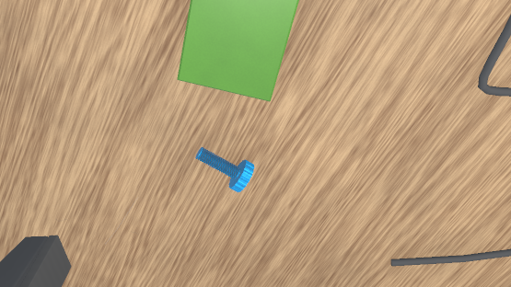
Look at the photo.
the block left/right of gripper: left
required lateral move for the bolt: left
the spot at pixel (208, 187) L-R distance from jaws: 0.053 metres left
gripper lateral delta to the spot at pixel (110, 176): 0.111 metres left
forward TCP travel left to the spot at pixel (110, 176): 0.156 metres
